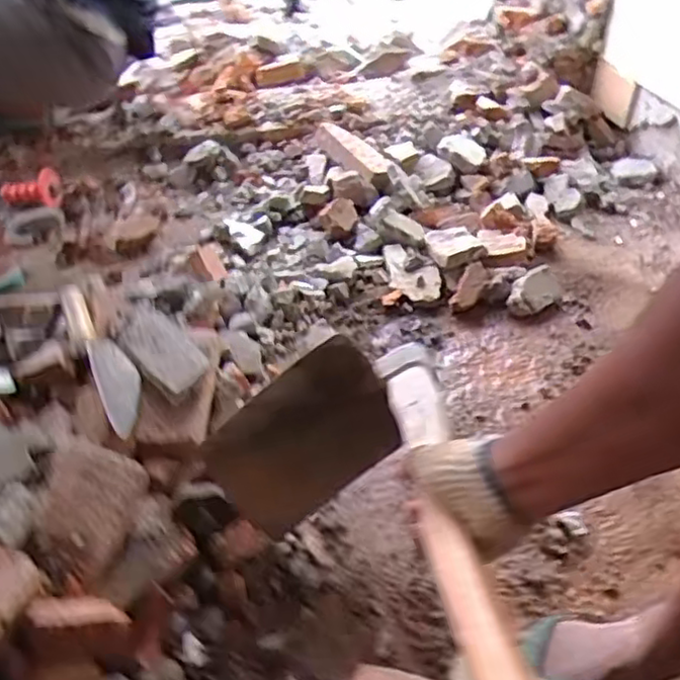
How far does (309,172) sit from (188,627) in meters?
0.935

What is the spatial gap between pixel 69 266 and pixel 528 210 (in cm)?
85.3

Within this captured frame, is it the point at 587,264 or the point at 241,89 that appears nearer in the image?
the point at 587,264

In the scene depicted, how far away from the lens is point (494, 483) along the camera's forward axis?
0.527 m

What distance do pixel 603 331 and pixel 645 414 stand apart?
0.799 meters

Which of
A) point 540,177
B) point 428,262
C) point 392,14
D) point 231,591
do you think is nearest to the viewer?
point 231,591

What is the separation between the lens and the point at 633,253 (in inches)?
53.36

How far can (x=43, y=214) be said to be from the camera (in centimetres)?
123.3

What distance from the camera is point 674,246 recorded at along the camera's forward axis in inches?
53.93

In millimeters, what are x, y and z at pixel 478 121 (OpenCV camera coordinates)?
(300, -473, 1555)

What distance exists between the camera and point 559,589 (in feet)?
2.765

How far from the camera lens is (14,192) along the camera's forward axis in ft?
4.248

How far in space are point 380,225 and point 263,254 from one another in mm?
220

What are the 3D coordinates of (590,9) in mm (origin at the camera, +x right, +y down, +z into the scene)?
(540, -713, 1547)

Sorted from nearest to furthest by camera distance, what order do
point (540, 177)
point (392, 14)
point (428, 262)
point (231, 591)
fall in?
1. point (231, 591)
2. point (428, 262)
3. point (540, 177)
4. point (392, 14)

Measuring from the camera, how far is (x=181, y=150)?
140.0cm

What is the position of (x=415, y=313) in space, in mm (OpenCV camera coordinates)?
(125, -44, 1186)

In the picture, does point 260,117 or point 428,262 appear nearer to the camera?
point 428,262

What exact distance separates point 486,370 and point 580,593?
37.0 cm

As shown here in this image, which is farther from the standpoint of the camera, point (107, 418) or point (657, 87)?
point (657, 87)

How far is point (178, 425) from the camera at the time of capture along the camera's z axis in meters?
0.883

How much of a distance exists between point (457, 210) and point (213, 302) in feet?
1.865

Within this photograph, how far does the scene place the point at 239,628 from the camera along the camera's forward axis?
76.5 centimetres
